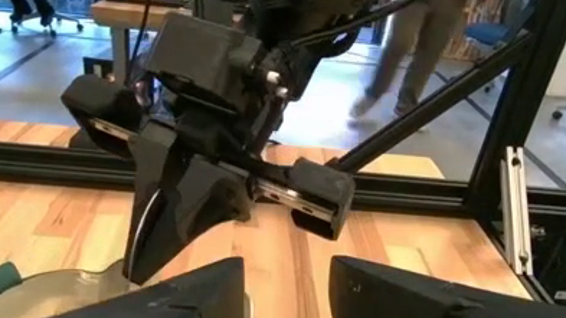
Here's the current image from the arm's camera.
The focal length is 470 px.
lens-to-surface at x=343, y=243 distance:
540 millimetres.
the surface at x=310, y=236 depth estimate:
544 millimetres.
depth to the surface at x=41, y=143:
665 millimetres.
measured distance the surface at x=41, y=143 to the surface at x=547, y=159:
3088 millimetres.
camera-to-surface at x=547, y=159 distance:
3023 millimetres.
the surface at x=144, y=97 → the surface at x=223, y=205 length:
86 millimetres.
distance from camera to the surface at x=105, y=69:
2299 millimetres.
